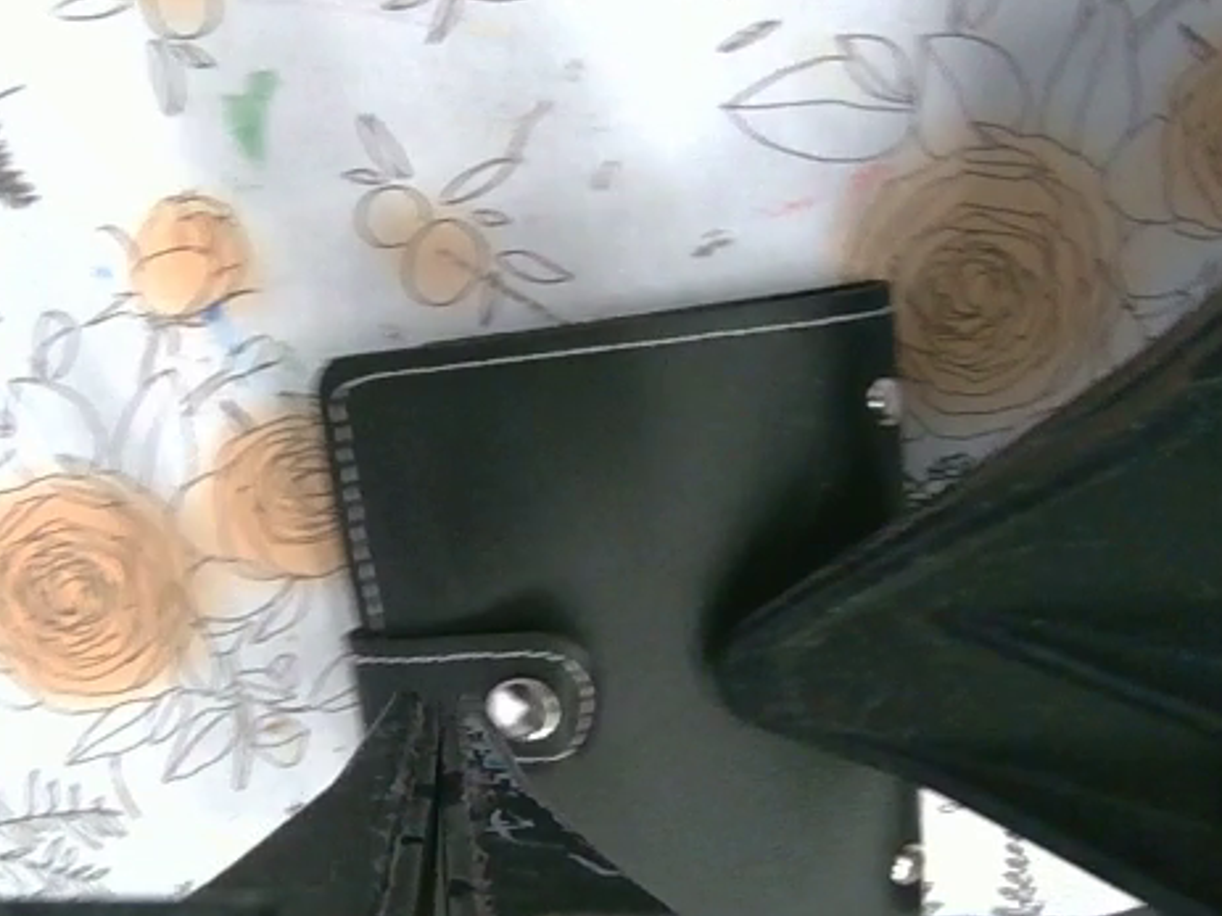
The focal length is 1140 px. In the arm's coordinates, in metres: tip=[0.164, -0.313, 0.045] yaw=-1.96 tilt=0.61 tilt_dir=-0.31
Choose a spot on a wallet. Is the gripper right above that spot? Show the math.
Wallet: pixel (608, 473)
Where the gripper would land: (446, 670)
Error right in the image ~ 0.023 m
Error up in the image ~ 0.029 m
Image right, in the arm's axes = (cos(yaw), sin(yaw)) = (cos(-1.96), sin(-1.96)) = (-0.379, -0.925)
Image up, in the arm's axes = (-sin(yaw), cos(yaw)) = (0.925, -0.379)
Move = error right * image right + error up * image up = 0.023 * (-0.379, -0.925) + 0.029 * (0.925, -0.379) = (0.018, -0.032) m
Goal = tip + move = (0.164, -0.313) + (0.018, -0.032) = (0.182, -0.345) m
Length of the move = sqrt(0.018**2 + (-0.032)**2) = 0.037 m
Lined up (within 0.02 m)? 0.037 >= 0.02, so no
